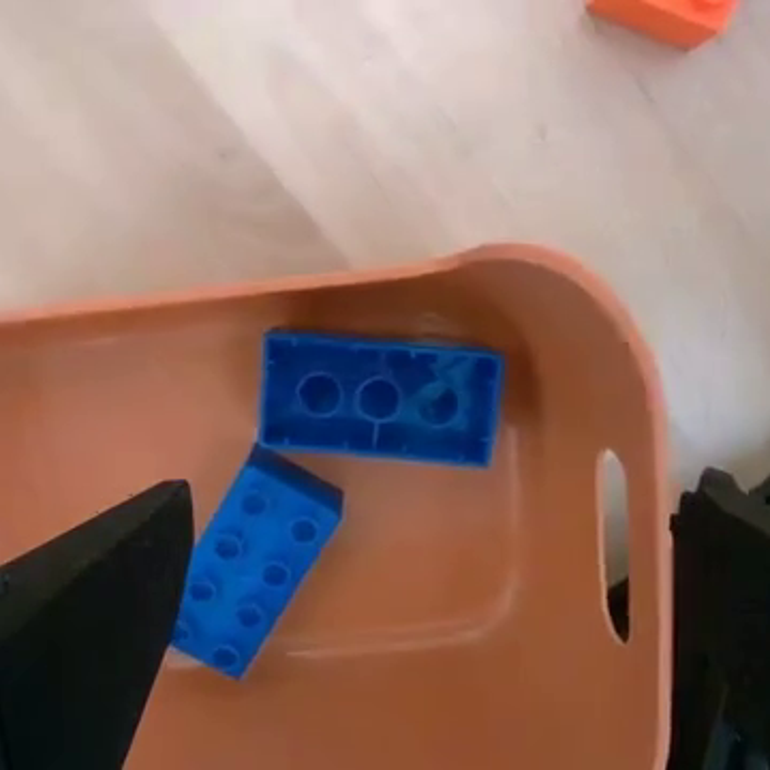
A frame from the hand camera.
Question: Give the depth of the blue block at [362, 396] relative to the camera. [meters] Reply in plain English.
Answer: The distance between the lens and the blue block at [362, 396] is 0.185 meters.

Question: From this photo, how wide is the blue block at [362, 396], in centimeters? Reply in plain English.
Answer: The breadth of the blue block at [362, 396] is about 3.2 centimeters.

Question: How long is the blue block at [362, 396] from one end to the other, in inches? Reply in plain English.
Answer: At full length, the blue block at [362, 396] measures close to 2.5 inches.

